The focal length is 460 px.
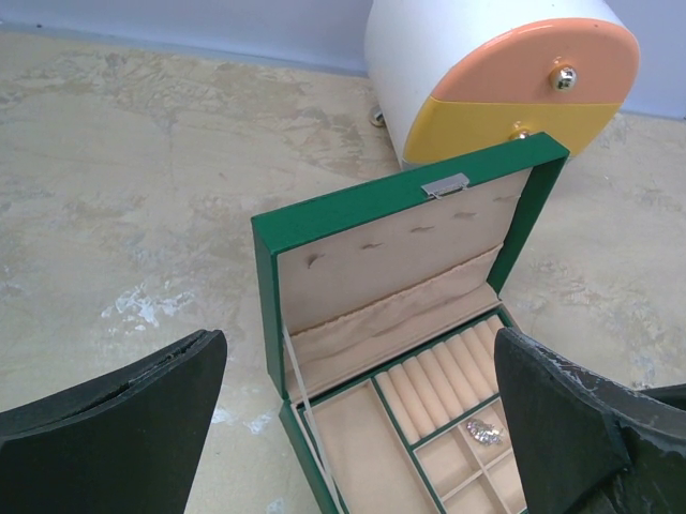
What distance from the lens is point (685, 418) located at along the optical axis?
72mm

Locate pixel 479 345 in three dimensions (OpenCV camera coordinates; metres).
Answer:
(0.126, 0.081, 0.414)

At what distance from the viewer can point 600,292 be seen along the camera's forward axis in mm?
539

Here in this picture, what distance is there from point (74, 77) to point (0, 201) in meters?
0.178

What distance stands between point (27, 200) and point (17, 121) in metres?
0.103

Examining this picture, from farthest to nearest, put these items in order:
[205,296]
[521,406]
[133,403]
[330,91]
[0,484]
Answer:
[330,91] > [205,296] > [521,406] > [133,403] > [0,484]

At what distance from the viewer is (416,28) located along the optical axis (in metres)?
0.409

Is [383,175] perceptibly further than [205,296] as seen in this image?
Yes

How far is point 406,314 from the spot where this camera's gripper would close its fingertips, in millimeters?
249

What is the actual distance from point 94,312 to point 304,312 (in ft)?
0.724

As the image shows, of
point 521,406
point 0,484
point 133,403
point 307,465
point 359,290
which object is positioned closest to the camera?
point 0,484

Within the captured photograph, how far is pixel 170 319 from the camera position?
1.421 feet

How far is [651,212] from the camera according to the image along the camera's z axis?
0.625 m

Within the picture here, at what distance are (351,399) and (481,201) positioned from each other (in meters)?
0.193

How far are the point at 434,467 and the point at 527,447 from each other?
28.6 centimetres

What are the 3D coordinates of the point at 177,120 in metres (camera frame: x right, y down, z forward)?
(-0.189, -0.157, 0.546)

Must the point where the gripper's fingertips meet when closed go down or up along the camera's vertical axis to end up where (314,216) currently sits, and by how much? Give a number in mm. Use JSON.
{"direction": "up", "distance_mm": 48}

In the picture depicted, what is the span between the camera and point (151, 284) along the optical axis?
1.465 ft

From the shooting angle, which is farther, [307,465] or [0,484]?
[307,465]

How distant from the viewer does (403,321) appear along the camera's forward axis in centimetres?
39.8

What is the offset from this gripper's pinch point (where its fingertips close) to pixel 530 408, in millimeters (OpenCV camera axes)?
(41, 11, -38)

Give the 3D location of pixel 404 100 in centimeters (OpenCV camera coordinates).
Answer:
(5.9, -14.8, 43.1)

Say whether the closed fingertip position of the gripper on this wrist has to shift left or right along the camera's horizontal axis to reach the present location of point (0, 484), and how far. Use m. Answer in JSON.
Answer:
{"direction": "left", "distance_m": 0.050}

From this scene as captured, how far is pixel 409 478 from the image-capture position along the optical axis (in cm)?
36.0

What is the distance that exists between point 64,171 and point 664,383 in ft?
2.256

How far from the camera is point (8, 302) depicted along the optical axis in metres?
0.417

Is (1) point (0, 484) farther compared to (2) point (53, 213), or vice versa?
(2) point (53, 213)
